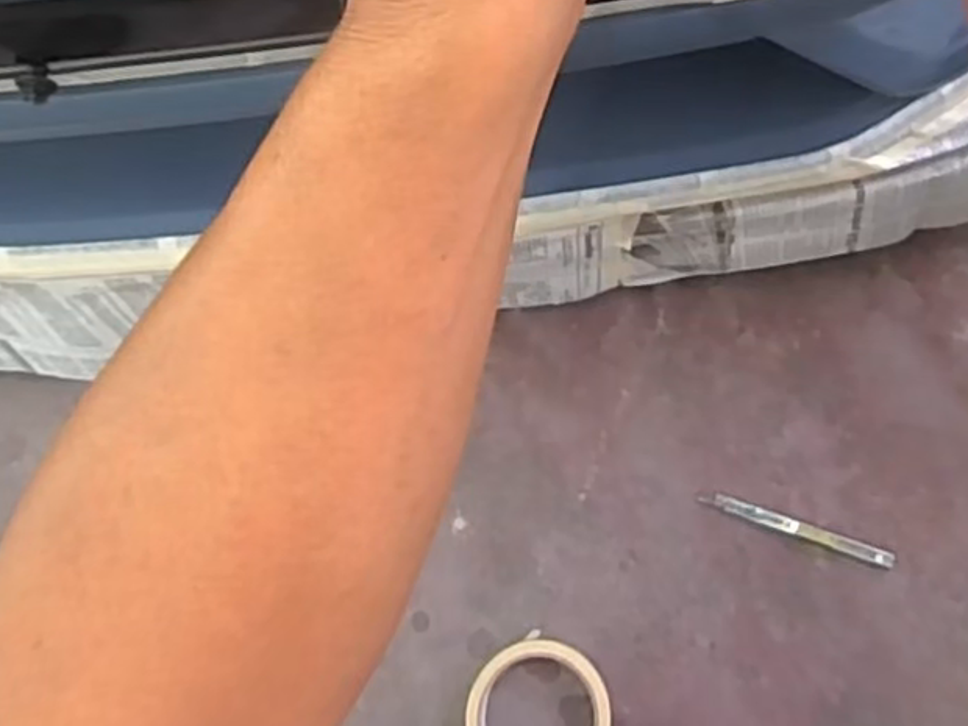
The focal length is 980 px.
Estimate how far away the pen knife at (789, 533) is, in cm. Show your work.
Edges: (703, 499), (895, 565)
Physical size across the line of sight: about 14.7 cm
Apparent size = sqrt((895 - 703)^2 + (565 - 499)^2) = 203 px
Distance from the camera = focal length * physical size / apparent size = 980 * 14.7 / 203 = 71.0 cm
